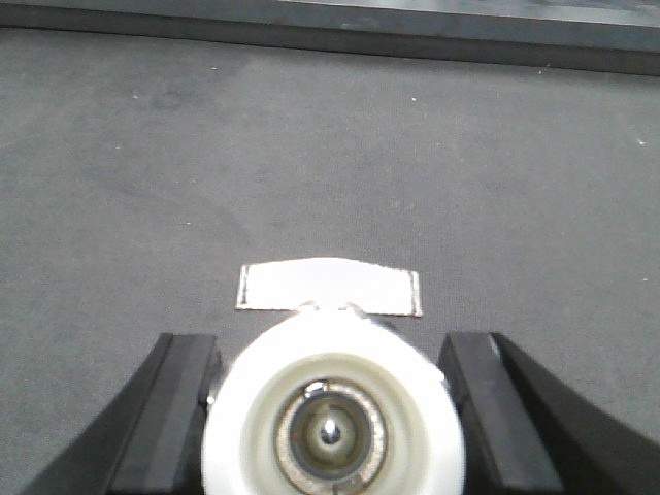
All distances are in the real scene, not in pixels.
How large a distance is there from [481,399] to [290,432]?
3.5cm

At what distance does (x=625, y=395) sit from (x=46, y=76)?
851 millimetres

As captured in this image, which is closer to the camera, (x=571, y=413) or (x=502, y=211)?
(x=571, y=413)

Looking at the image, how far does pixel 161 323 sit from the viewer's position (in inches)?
19.12

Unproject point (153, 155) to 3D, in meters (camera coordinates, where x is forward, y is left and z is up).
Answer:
(0.659, 0.225, 0.098)

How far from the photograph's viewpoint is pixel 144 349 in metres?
0.468

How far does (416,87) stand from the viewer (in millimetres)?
775

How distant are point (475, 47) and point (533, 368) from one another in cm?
79.1

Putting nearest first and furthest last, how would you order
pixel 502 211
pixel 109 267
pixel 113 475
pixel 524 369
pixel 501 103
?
pixel 113 475 < pixel 524 369 < pixel 109 267 < pixel 502 211 < pixel 501 103

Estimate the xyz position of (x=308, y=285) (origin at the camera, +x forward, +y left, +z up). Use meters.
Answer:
(0.217, 0.009, -0.023)

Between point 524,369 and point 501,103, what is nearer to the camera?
point 524,369

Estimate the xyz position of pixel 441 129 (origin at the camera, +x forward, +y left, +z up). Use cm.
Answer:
(70.4, -15.6, 14.1)

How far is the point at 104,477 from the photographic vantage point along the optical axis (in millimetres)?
72

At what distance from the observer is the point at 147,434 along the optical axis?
8.2 cm

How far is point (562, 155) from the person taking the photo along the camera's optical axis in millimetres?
671

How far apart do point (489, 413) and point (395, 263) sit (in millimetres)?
453

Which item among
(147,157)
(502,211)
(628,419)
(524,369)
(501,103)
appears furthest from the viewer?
(501,103)

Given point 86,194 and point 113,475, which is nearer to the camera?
point 113,475

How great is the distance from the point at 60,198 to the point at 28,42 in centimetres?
41.6

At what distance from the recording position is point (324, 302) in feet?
0.353

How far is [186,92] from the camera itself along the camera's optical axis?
0.758 meters

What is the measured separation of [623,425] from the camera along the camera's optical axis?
0.268 ft

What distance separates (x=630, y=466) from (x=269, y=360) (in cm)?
5.8
